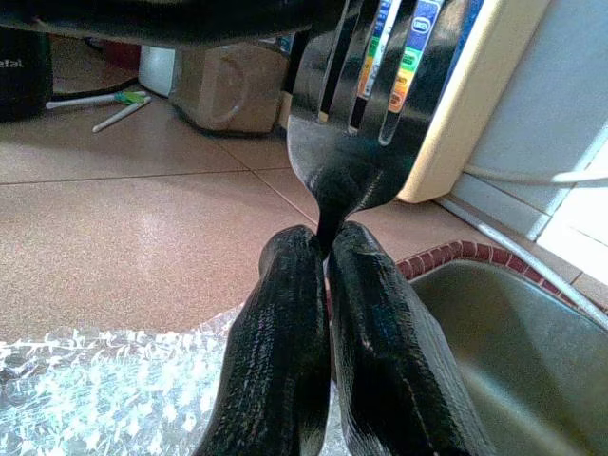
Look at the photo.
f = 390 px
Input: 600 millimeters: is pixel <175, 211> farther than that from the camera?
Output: nope
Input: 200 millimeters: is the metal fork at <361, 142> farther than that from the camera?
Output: nope
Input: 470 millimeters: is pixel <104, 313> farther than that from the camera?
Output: nope
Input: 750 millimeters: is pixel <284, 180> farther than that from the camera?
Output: nope
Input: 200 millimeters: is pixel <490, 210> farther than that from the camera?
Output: yep
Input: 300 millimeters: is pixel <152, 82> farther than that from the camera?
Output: yep
